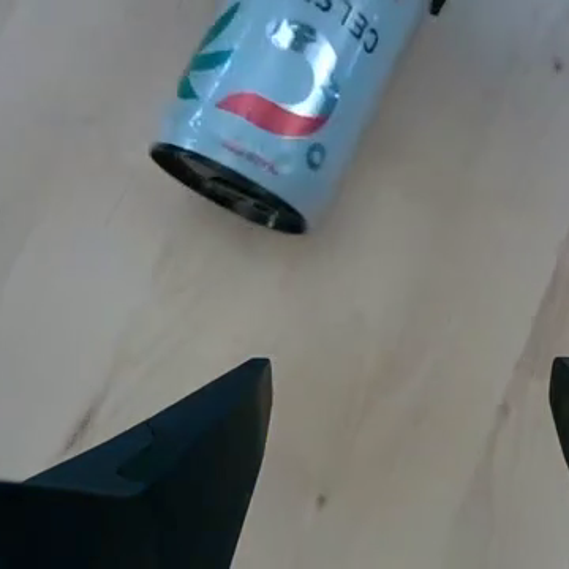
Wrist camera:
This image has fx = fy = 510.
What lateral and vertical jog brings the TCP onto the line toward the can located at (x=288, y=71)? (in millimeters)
left by 30 and up by 64
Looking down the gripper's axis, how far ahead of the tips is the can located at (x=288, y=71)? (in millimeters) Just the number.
62
